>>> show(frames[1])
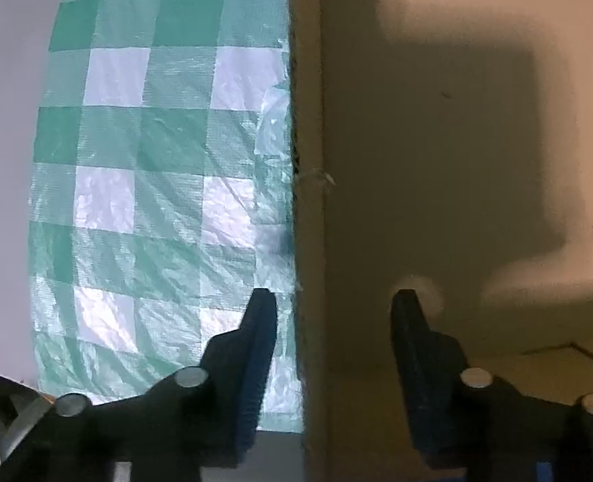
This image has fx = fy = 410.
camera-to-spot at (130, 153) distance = 17.8cm.
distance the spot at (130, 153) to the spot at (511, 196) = 17.5cm.
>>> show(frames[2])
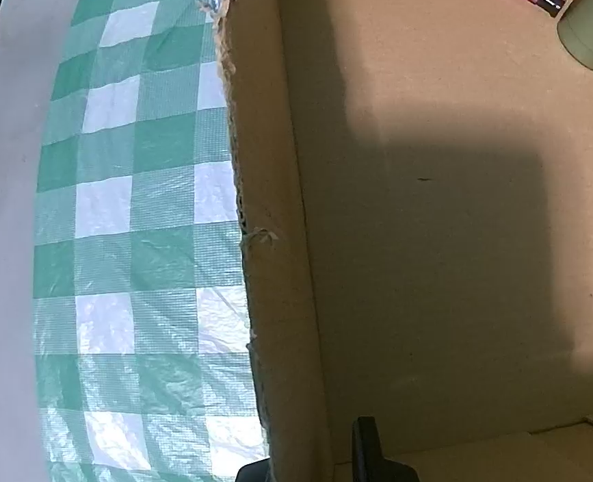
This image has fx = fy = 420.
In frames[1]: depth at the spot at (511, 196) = 16.4cm.
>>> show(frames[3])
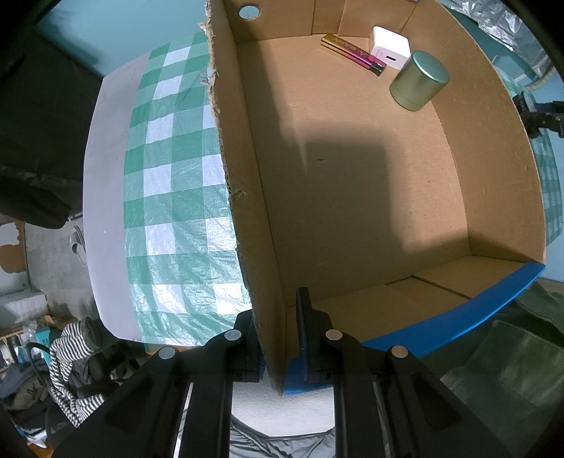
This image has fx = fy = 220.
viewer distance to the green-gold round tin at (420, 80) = 12.3cm.
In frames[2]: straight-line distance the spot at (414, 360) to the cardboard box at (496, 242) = 6.5cm.
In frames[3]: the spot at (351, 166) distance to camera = 17.7cm.
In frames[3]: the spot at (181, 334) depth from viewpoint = 18.7cm.
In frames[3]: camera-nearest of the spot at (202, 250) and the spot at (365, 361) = The spot at (365, 361).
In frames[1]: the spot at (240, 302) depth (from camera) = 18.1cm.
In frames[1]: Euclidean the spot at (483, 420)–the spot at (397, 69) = 14.4cm.
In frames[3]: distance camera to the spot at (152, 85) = 18.2cm.
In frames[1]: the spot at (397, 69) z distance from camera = 16.2cm.
